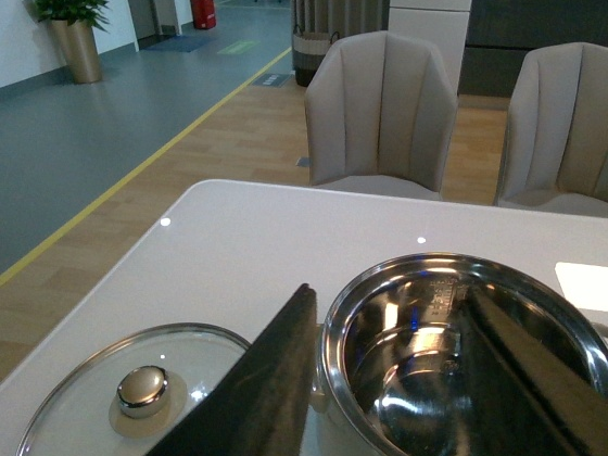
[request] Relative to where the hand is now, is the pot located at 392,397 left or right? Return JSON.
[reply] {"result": "right"}
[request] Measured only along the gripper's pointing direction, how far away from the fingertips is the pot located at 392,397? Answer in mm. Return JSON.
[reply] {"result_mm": 197}
